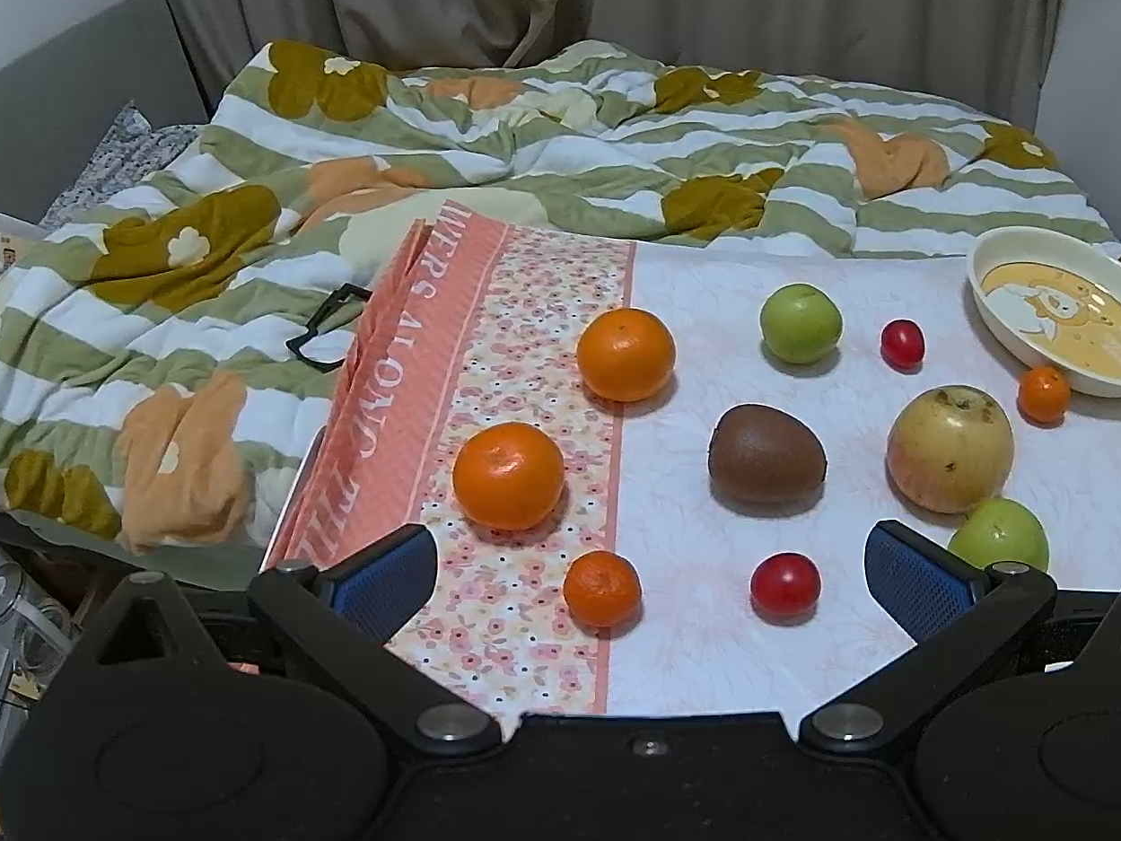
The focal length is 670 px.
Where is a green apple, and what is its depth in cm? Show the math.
Location: (801, 324)
Opposite edges: (773, 292), (825, 354)
Size in pixels = sqrt((825 - 773)**2 + (354 - 292)**2) = 81 px
Actual size ~ 5.2 cm
Depth = focal length * actual size / size in pixels = 670 * 5.2 / 81 = 43.0 cm
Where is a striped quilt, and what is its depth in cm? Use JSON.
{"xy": [128, 397], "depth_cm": 66.5}
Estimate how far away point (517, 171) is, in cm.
103.8
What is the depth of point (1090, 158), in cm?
115.3
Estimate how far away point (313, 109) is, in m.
0.99
